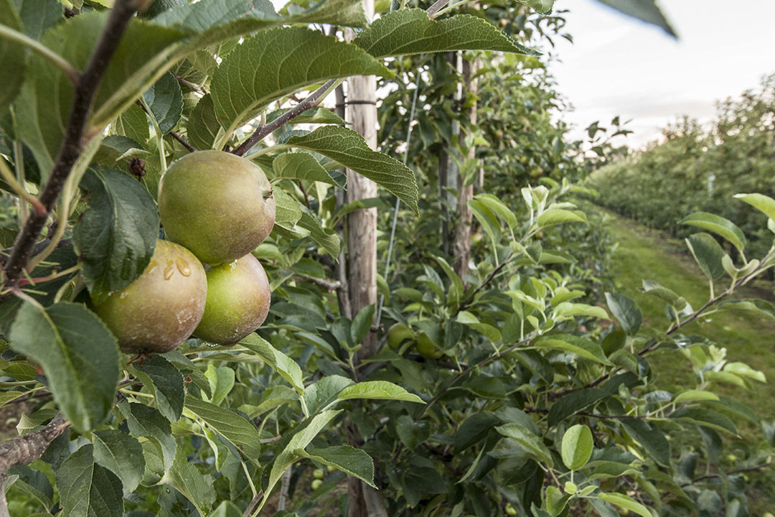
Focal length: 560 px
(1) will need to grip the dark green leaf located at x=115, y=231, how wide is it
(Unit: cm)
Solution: About 4.4 cm
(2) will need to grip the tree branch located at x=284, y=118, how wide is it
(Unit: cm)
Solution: About 0.7 cm
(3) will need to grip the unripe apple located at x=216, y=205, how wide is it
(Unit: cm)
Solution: About 7.2 cm
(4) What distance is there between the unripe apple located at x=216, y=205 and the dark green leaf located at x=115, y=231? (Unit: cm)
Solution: About 5.8 cm
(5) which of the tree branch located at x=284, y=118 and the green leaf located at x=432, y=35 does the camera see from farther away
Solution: The tree branch
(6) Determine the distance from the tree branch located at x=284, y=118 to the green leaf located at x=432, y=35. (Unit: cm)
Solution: About 12.2 cm
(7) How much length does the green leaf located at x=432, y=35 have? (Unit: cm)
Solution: About 10.7 cm
